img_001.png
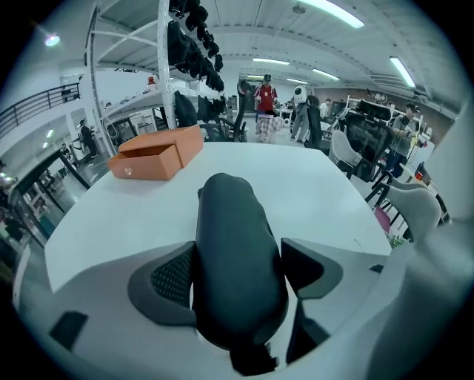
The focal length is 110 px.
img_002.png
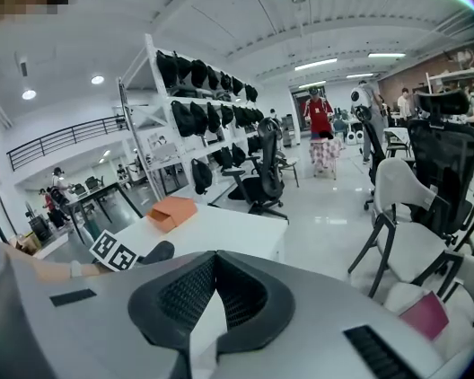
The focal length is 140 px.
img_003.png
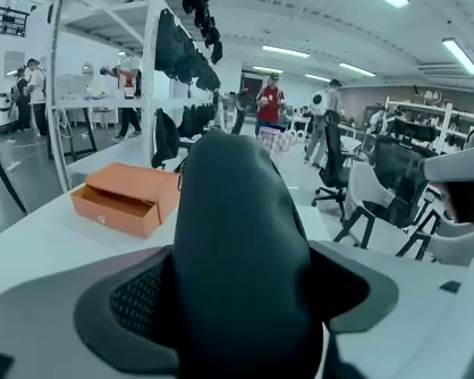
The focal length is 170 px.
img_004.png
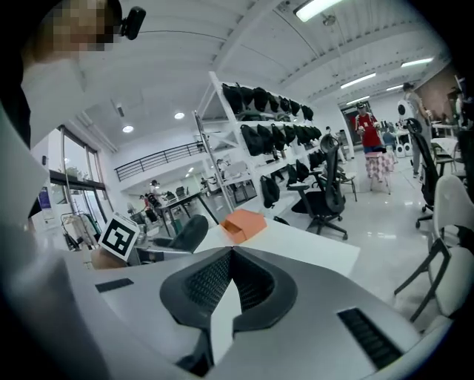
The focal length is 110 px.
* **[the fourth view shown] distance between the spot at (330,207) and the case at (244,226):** 93 cm
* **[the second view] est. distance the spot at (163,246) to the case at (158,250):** 2 cm
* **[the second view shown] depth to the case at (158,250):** 37 cm
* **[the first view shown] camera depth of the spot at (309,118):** 139 cm
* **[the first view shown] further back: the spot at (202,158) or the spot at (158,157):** the spot at (202,158)
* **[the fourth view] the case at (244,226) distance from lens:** 56 cm
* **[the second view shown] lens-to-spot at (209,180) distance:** 94 cm
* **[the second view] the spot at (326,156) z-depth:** 194 cm
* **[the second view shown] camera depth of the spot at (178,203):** 66 cm
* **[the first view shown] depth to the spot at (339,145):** 78 cm
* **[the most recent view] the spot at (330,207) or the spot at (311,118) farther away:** the spot at (311,118)
